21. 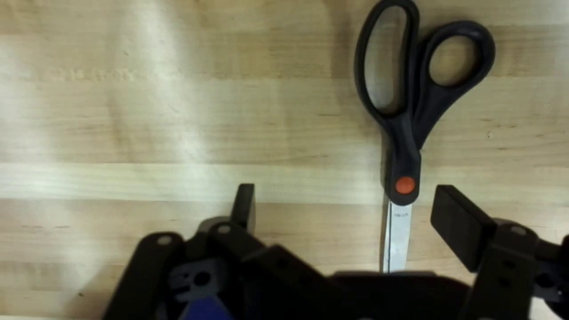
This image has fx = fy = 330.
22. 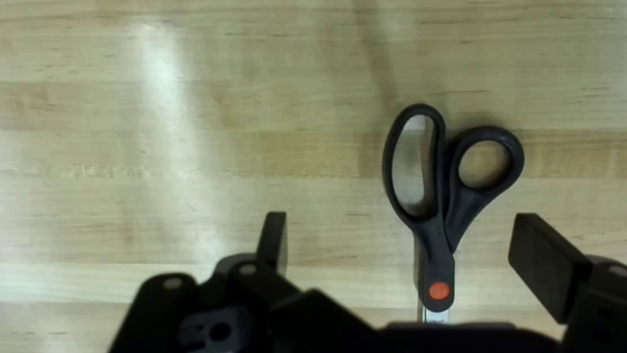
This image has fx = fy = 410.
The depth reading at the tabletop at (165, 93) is 22.1 cm.
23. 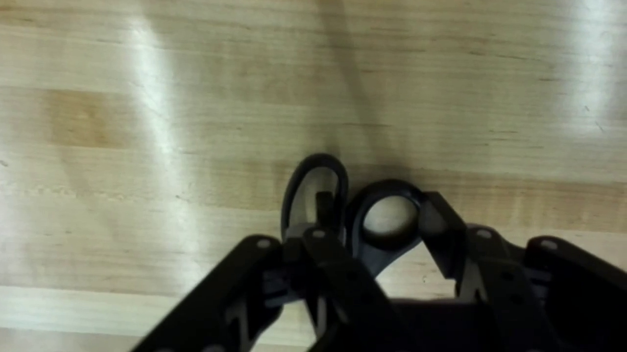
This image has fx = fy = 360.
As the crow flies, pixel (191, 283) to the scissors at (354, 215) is 9.4 cm.
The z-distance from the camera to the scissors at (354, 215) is 16.9 cm.
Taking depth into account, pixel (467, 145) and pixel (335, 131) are 6.2 cm apart.
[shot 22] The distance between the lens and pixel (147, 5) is 21.1 cm.
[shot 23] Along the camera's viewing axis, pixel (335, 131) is 16.7 cm out.
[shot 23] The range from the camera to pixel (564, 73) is 16.0 cm.
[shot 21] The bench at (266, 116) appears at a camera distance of 19.6 cm.
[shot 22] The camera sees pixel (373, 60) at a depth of 20.8 cm.
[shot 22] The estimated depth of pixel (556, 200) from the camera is 21.8 cm.
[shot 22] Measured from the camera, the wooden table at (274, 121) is 21.9 cm away.
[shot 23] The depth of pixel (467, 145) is 16.8 cm.
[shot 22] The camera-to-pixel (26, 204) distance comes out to 24.2 cm.
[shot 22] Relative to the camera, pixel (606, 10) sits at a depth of 19.5 cm.
